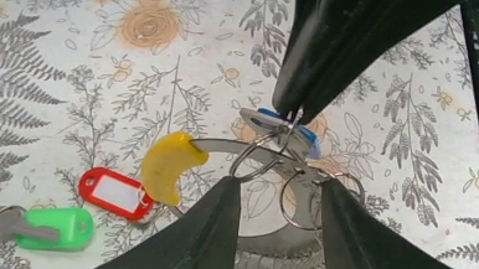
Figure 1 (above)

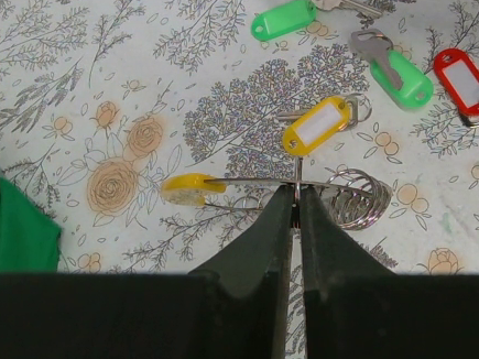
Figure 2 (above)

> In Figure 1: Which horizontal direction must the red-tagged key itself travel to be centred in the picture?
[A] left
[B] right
B
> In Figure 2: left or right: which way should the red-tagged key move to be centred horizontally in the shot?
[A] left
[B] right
A
